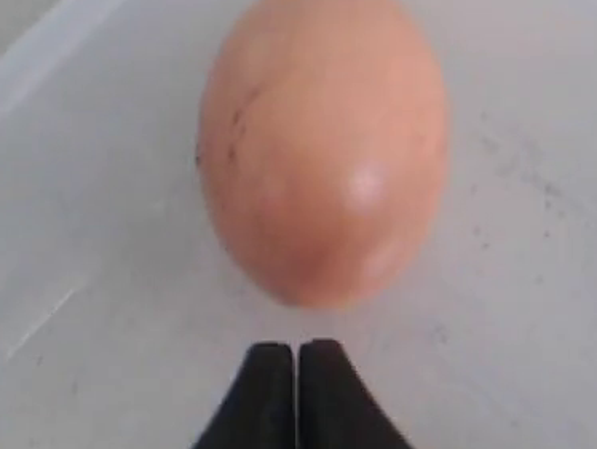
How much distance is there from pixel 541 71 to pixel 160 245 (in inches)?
3.42

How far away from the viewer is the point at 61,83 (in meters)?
0.17

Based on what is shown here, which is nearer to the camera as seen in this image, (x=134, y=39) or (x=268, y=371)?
(x=268, y=371)

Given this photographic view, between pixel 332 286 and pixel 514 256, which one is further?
pixel 514 256

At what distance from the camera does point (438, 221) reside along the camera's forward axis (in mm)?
157

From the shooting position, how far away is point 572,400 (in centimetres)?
14.6

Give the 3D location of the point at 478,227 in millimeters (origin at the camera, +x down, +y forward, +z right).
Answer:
(1, 156, 35)

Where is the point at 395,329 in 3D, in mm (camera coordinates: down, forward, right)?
(20, 152, 18)

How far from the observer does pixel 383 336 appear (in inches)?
6.00

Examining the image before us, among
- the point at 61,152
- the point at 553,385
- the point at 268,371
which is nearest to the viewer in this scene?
the point at 268,371

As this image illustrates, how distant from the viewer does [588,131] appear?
0.522 feet

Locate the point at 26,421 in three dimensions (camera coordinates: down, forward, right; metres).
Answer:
(0.038, 0.155, -0.053)

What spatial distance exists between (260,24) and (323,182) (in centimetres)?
3.4

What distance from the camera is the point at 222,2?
0.18m

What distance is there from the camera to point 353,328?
0.503 feet

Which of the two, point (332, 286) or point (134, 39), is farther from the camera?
point (134, 39)

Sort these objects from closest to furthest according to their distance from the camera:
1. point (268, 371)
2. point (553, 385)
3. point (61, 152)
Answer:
point (268, 371) < point (553, 385) < point (61, 152)

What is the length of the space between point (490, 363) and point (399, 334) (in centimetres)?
1.7

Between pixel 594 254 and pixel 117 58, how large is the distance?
0.356 feet

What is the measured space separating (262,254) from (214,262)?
38mm

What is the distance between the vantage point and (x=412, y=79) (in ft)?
0.41

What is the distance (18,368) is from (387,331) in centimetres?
7.3

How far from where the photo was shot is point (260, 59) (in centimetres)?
12.7
